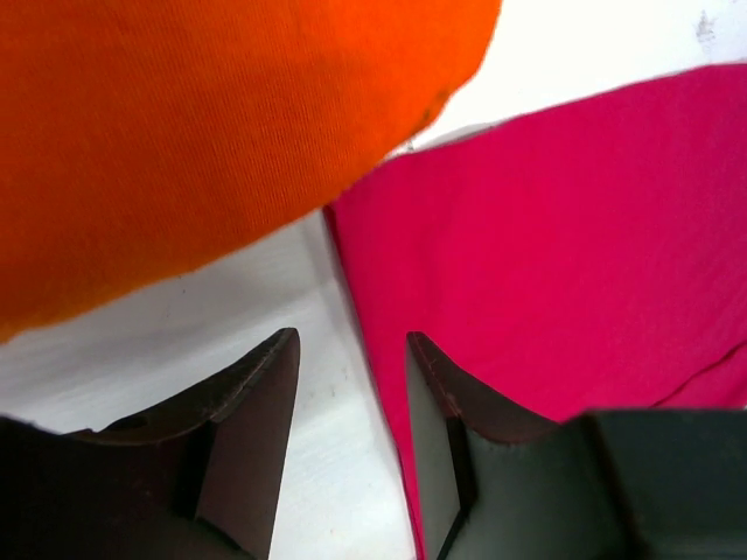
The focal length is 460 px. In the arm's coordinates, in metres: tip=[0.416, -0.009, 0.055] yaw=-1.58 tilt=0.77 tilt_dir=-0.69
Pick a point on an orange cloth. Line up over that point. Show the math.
Orange cloth: pixel (210, 128)
Going straight down, the gripper lands at: (313, 311)
Offset right in the picture ≈ -0.049 m
Offset up in the picture ≈ 0.064 m
Picture right, in the arm's axes = (cos(yaw), sin(yaw)) = (cos(-1.58), sin(-1.58)) = (-0.009, -1.000)
Picture up, in the arm's axes = (-sin(yaw), cos(yaw)) = (1.000, -0.009)
Move = offset right × picture right + offset up × picture up = -0.049 × (-0.009, -1.000) + 0.064 × (1.000, -0.009) = (0.064, 0.048) m
New position = tip + move = (0.416, -0.009) + (0.064, 0.048) = (0.480, 0.039) m
Length of the move = √(0.064² + 0.048²) = 0.080 m
Already lined up (within 0.02 m)? 0.080 ≥ 0.02, so no
